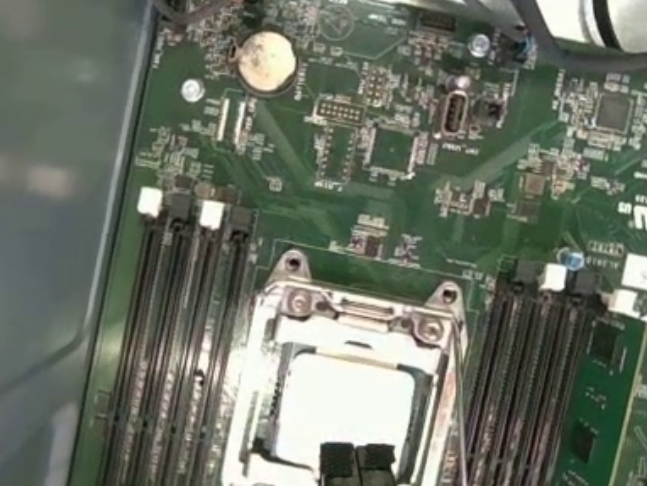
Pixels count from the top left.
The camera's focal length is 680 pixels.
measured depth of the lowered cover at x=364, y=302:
23.4 centimeters
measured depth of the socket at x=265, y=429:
23.9 centimeters
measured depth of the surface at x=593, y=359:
22.9 centimeters
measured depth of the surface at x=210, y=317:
23.6 centimeters
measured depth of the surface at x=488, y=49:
23.2 centimeters
